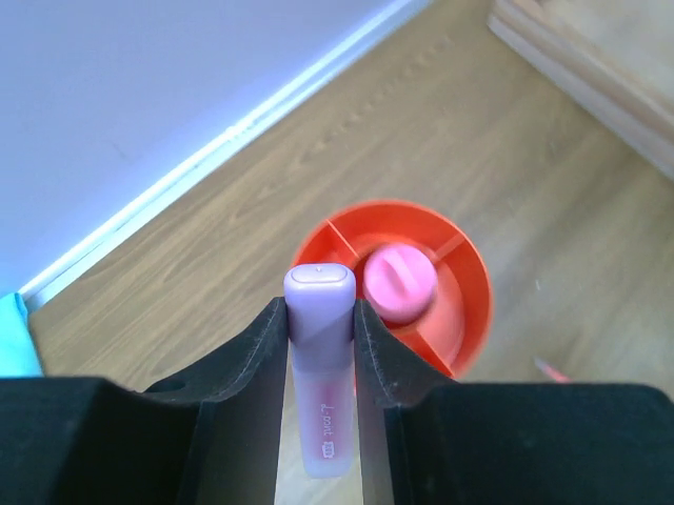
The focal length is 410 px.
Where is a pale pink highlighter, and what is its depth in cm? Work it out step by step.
Pixel: (398, 274)
Opposite edges: (372, 255), (426, 309)
Apparent size = sqrt((426 - 372)^2 + (309 - 255)^2) = 76 px
Physical size ≈ 4.7 cm
Depth = focal length * physical size / apparent size = 410 * 4.7 / 76 = 25.4 cm
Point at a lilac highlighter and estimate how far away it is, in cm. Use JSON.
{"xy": [319, 289], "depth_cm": 13.3}
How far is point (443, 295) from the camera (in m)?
0.342
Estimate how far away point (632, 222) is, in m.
0.397
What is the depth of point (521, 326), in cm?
37.5
